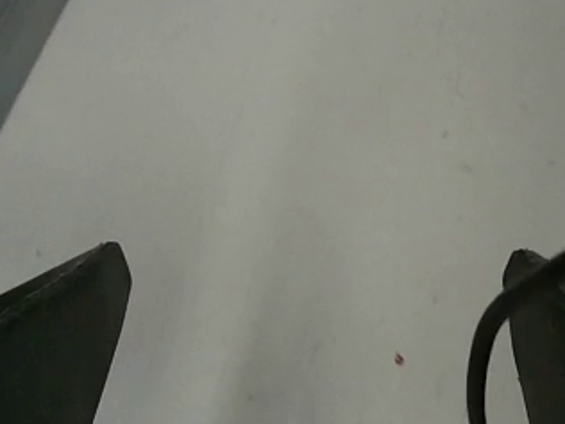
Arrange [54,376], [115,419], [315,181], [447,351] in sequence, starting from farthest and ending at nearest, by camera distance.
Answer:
1. [315,181]
2. [447,351]
3. [115,419]
4. [54,376]

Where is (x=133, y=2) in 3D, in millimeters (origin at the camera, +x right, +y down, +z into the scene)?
(-71, -100, 339)

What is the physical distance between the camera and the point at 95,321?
0.445ft

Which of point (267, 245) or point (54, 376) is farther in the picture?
point (267, 245)

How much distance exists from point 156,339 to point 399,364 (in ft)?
0.327

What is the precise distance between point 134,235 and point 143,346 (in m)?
0.046

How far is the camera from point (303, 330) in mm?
292

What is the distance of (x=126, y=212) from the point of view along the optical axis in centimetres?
30.2

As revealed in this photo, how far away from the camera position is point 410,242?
1.021 feet

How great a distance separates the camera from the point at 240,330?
11.41 inches

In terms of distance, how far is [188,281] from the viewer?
29.4cm

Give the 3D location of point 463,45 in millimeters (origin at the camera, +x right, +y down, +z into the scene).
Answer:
(94, -86, 352)

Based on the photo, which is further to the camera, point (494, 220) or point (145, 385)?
point (494, 220)

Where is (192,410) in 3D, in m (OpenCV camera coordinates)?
(-0.034, 0.077, 0.277)

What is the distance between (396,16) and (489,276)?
14.1 centimetres

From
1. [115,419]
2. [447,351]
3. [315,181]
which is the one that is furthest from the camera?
[315,181]

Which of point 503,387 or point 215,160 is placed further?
point 215,160

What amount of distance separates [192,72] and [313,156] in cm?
6.9

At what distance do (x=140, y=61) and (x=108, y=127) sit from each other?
0.121 ft

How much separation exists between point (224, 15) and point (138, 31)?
42 millimetres

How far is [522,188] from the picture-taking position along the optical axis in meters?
0.327

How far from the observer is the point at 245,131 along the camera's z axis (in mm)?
322

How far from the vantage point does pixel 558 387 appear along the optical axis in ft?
0.371
